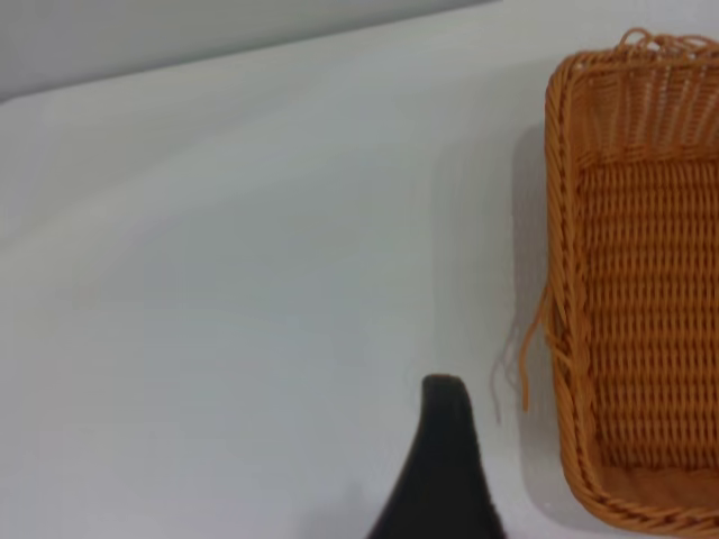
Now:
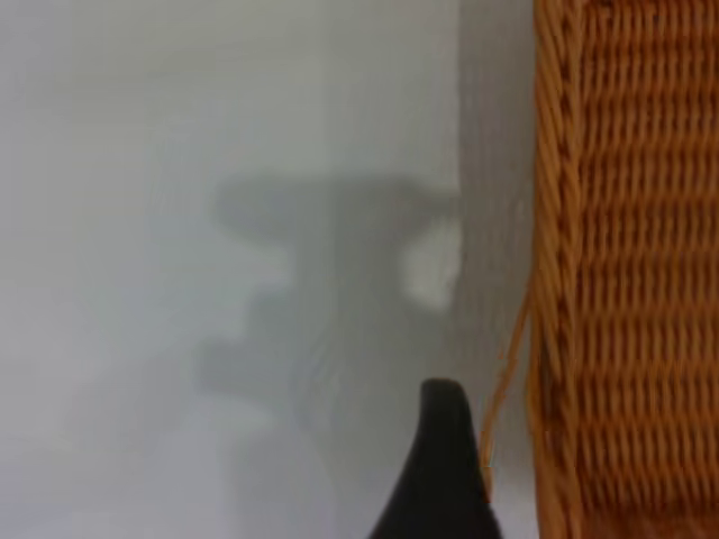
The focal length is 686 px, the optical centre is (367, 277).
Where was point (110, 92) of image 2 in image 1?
[308, 219]
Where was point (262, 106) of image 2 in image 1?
[395, 228]
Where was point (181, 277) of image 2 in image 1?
[338, 324]
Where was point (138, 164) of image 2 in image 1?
[319, 258]
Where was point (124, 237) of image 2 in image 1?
[306, 299]
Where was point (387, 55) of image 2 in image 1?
[472, 202]
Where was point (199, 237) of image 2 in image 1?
[351, 300]
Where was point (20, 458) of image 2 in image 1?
[224, 432]
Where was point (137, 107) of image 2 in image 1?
[322, 227]
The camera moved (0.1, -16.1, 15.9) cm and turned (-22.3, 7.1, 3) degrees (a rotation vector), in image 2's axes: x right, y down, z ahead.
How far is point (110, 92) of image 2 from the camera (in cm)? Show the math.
In image 1: (308, 219)
Lens distortion: small
With the camera's turn undone = (308, 219) rotated by (22.3, -7.1, -3) degrees = (196, -73)
Parallax in y = -73 - 92 = -165 px
Pixels from centre = -73 - 277 = -350 px
Depth = (focal length · move down - pixels from centre · move ahead) / parallax = (686 · (-16.1) - (-350) · 15.9) / (-165) = (-11044.6 - (-5565)) / (-165) = -5479.6 / (-165) = 33.2 cm
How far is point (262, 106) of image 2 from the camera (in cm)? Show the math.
In image 1: (395, 228)
Lens distortion: small
With the camera's turn undone = (395, 228) rotated by (22.3, -7.1, -3) degrees = (297, -63)
Parallax in y = -63 - 106 = -169 px
Pixels from centre = -63 - 277 = -340 px
Depth = (focal length · move down - pixels from centre · move ahead) / parallax = (686 · (-16.1) - (-340) · 15.9) / (-169) = (-11044.6 - (-5406)) / (-169) = -5638.6 / (-169) = 33.4 cm
